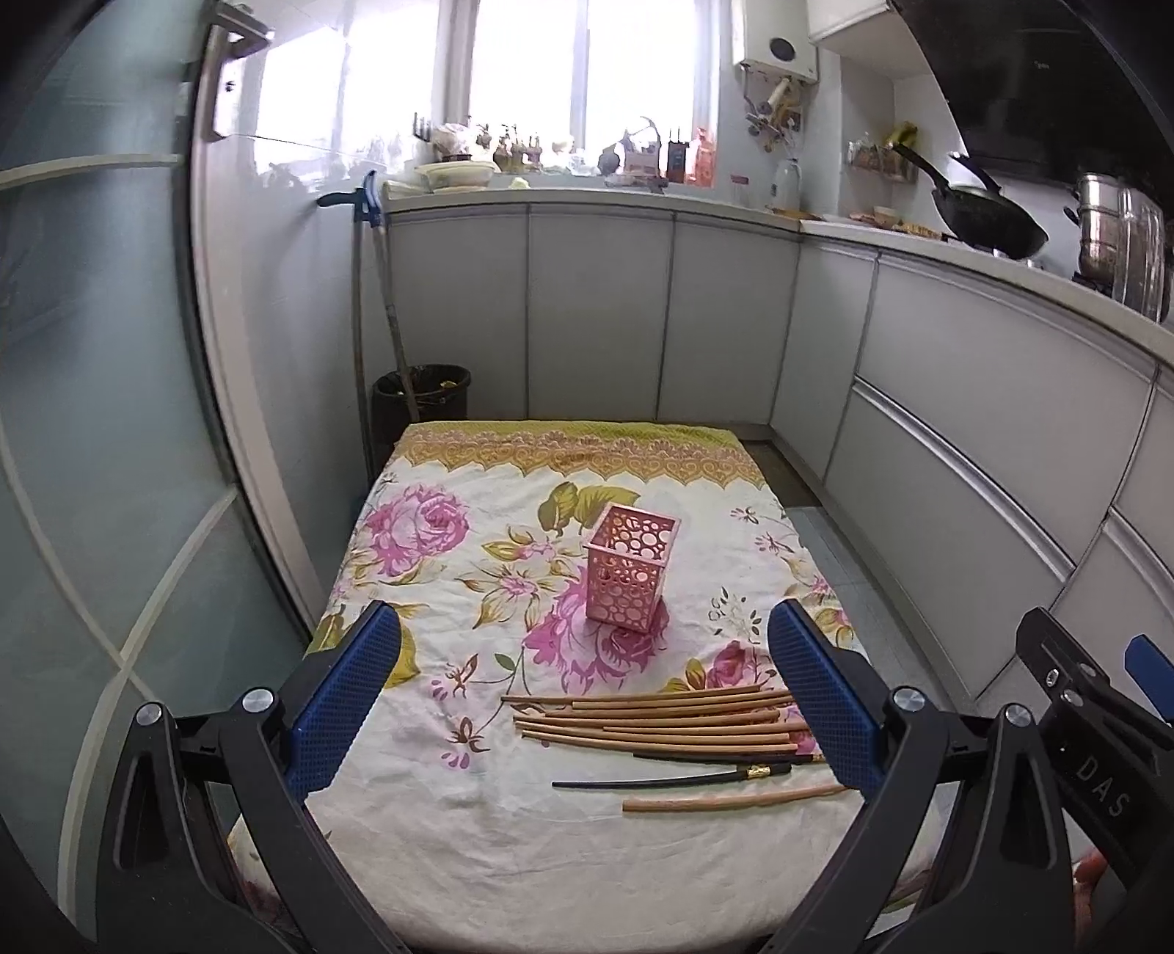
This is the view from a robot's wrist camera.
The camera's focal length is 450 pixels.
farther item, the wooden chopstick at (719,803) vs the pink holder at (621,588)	the pink holder
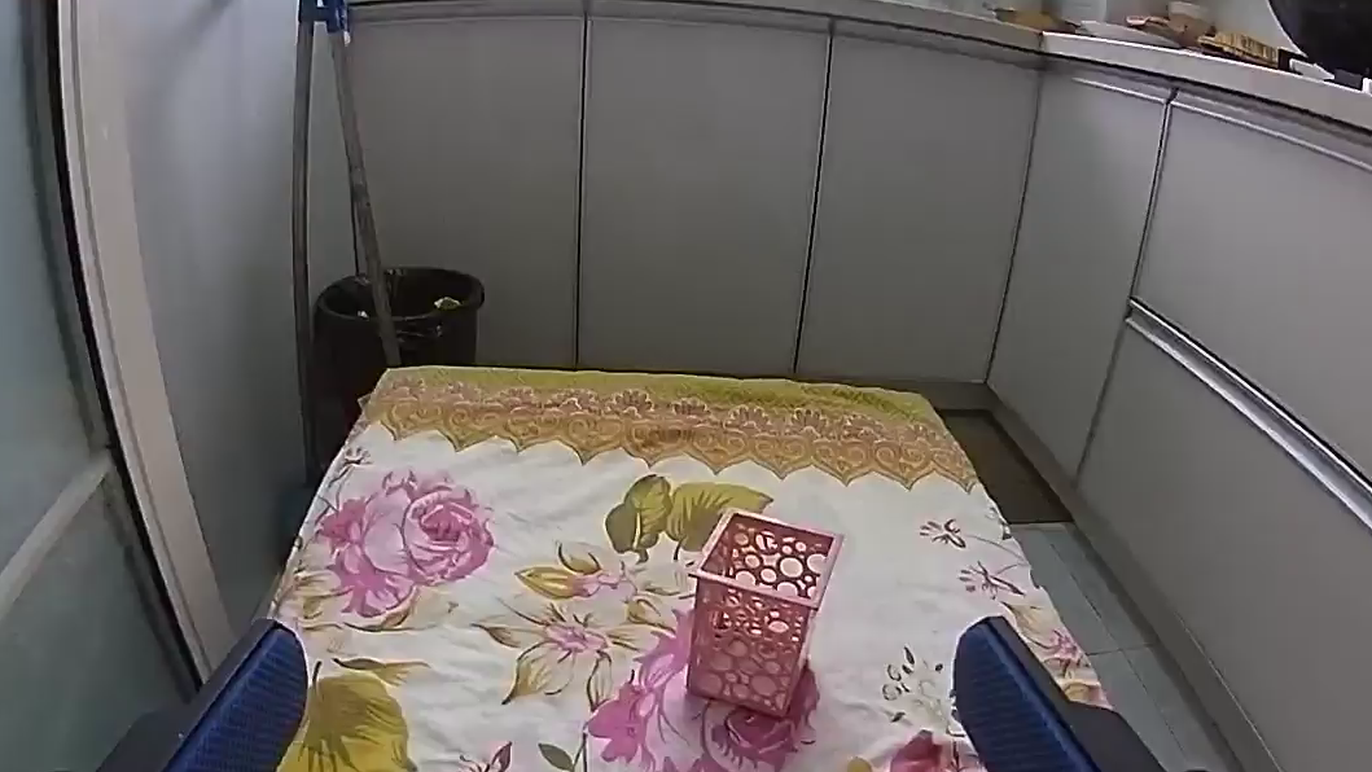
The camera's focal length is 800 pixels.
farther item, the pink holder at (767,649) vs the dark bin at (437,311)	the dark bin
